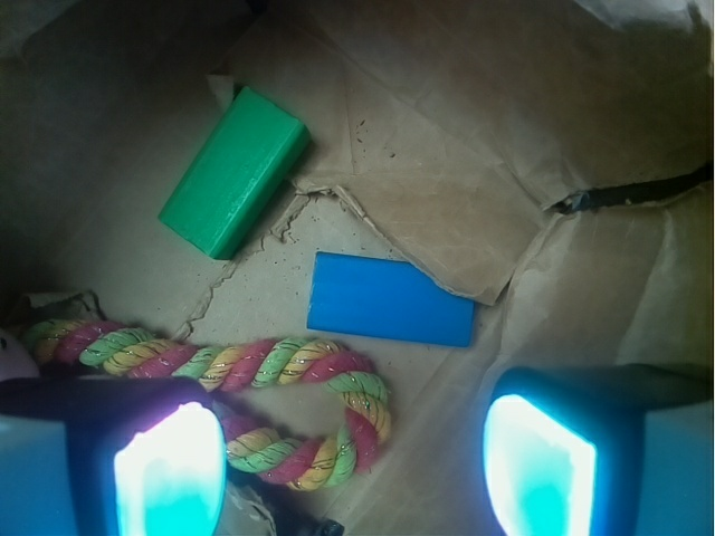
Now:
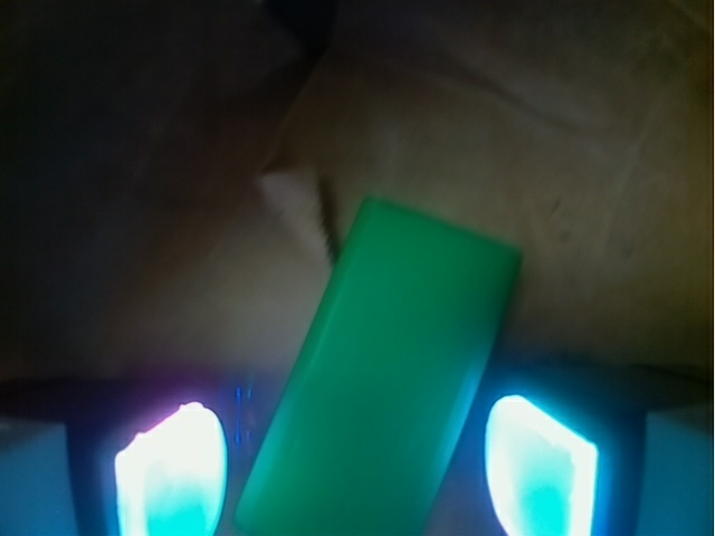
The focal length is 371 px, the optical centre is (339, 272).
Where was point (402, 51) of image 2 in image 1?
[300, 25]
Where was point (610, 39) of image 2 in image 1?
[404, 39]
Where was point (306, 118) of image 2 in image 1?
[244, 51]
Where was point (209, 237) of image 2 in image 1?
[181, 102]
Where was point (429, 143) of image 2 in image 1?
[303, 77]
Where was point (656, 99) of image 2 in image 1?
[426, 76]
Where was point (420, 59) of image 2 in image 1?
[309, 31]
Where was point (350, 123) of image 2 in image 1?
[266, 58]
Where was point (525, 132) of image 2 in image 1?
[354, 82]
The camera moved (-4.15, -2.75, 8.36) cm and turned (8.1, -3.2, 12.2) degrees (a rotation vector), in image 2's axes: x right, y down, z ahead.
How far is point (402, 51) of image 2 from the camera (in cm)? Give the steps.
Same point in image 1: (300, 25)
Lens distortion: too large to triangulate
Estimated depth ≈ 8.2 cm
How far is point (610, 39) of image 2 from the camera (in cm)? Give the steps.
Same point in image 1: (404, 39)
Lens distortion: too large to triangulate
Estimated depth ≈ 7.1 cm
